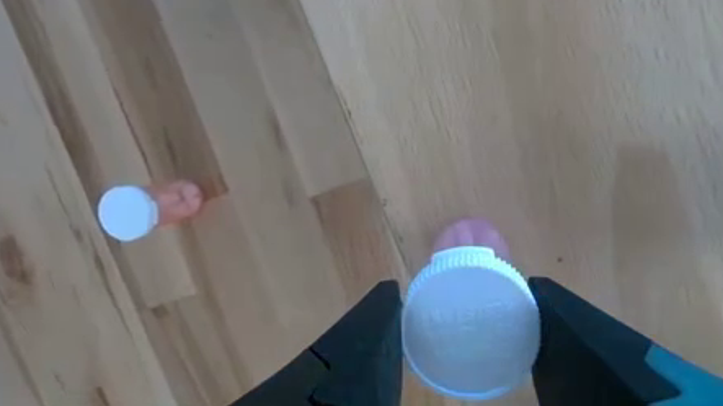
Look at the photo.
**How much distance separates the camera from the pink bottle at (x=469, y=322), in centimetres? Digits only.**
9.3

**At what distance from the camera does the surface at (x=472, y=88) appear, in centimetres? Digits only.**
14.7

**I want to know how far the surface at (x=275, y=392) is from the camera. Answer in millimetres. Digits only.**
64

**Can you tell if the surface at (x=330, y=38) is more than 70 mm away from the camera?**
Yes

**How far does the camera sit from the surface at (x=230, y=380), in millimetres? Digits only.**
344

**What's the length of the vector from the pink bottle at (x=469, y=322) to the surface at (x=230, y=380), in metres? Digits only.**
0.286

